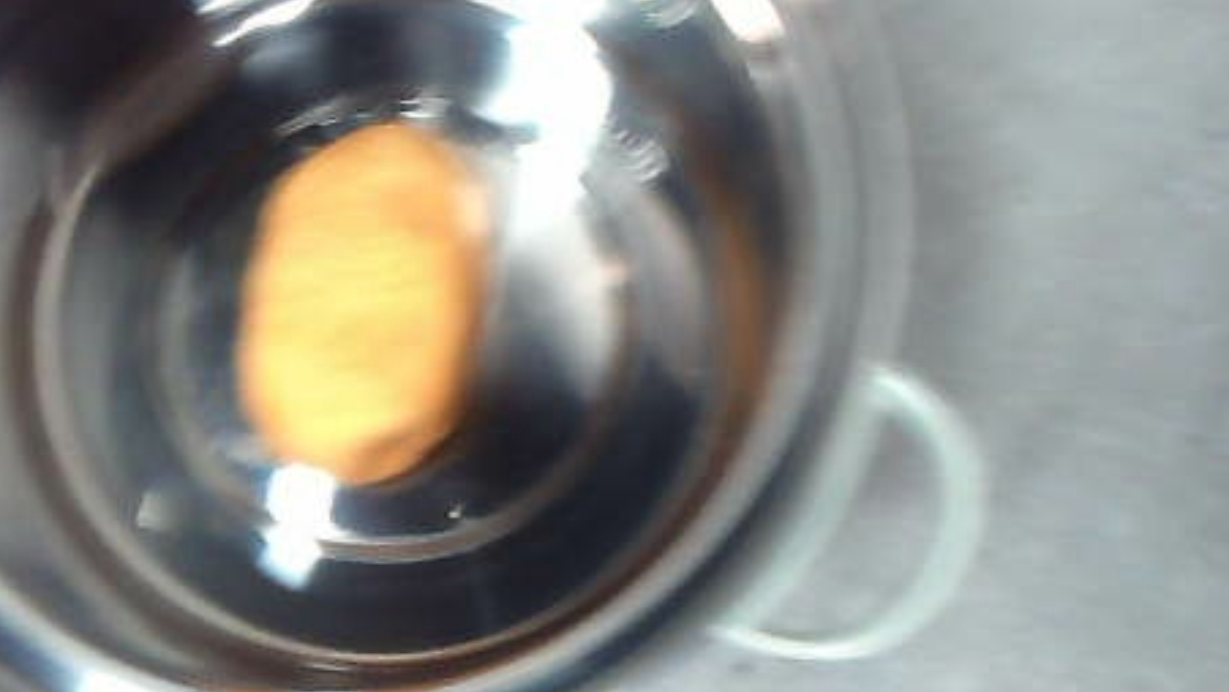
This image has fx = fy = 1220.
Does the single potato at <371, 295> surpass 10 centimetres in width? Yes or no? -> no
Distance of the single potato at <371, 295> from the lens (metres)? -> Its depth is about 0.286 metres.
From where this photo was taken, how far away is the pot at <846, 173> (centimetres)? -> Estimated at 27.7 centimetres.
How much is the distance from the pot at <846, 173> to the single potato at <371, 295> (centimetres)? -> Around 11.3 centimetres.
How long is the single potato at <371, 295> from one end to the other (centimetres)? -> About 8.8 centimetres.
